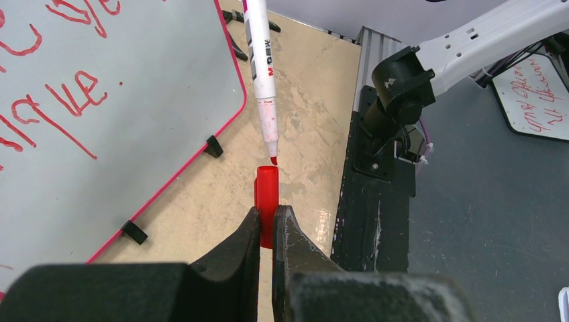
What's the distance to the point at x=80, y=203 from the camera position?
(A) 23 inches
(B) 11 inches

B

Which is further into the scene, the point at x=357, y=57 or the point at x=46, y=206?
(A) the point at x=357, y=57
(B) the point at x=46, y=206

A

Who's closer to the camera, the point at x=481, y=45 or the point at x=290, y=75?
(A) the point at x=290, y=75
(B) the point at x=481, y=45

B

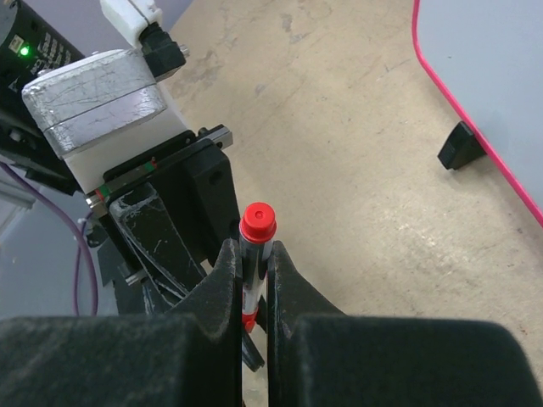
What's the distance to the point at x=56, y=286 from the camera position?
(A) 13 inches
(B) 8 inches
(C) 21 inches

C

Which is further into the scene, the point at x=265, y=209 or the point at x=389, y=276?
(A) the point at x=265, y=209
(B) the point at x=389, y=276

B

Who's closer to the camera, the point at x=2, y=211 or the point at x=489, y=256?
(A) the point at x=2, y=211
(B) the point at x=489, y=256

B

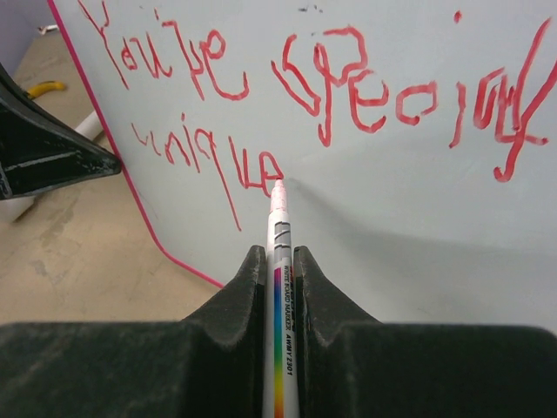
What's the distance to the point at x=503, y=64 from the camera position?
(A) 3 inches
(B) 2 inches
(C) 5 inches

C

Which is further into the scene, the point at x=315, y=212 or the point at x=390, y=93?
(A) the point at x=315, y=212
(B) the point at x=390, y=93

A

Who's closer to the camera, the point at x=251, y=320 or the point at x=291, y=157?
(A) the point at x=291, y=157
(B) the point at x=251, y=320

B

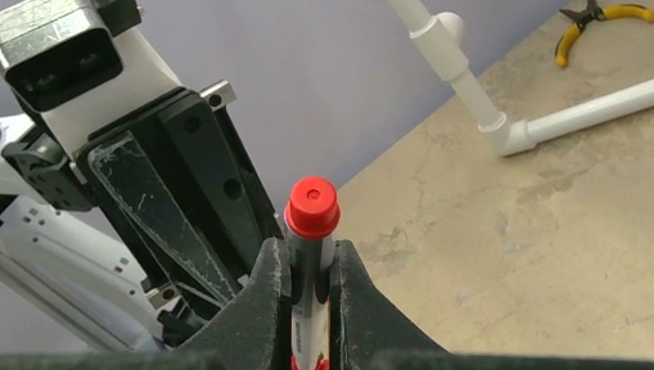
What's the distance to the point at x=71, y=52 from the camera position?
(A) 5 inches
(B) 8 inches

B

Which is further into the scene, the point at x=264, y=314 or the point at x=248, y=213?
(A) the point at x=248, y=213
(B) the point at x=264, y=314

A

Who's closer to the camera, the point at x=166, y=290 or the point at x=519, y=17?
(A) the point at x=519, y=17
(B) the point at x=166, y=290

B

